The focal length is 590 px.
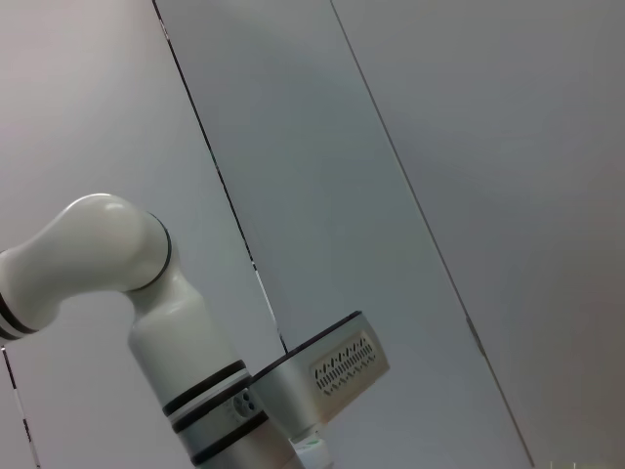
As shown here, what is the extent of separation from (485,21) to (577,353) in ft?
1.17

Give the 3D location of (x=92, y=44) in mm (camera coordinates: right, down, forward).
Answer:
(-406, -343, 1070)

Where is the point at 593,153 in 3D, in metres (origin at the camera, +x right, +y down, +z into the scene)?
(0.257, -0.077, 0.559)

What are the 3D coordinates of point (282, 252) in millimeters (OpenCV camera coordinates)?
(-61, 28, 986)

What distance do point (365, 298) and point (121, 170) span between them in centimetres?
48.0

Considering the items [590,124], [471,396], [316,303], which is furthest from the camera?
[316,303]

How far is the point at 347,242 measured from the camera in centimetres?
85.5

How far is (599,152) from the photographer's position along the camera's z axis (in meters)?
0.56

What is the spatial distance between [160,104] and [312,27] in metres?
0.39

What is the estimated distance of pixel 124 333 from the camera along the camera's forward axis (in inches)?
36.37

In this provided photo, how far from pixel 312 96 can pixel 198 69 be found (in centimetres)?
32.6

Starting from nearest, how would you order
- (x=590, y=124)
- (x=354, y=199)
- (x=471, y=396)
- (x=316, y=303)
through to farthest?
(x=590, y=124)
(x=471, y=396)
(x=354, y=199)
(x=316, y=303)

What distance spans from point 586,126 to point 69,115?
811 millimetres

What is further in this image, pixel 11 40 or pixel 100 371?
pixel 11 40

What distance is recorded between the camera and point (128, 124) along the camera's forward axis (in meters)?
1.05

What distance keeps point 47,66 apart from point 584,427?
38.17 inches

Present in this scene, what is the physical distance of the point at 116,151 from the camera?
102.0cm

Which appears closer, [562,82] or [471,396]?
[562,82]

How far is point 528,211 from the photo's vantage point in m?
0.62

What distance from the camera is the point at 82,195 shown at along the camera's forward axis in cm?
97.1

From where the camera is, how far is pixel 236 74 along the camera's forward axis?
3.247ft

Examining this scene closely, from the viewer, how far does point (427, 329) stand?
0.77 m
